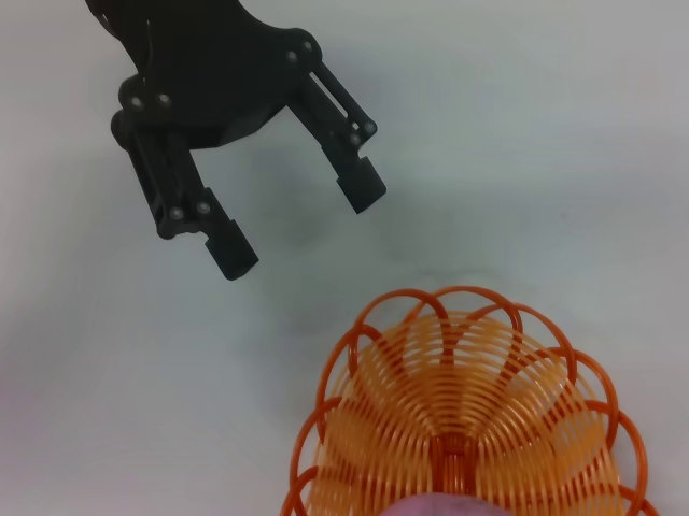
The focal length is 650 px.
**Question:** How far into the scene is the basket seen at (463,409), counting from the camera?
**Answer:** Somewhere near 27.0 centimeters.

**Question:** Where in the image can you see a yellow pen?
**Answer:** The camera can't see the yellow pen from here.

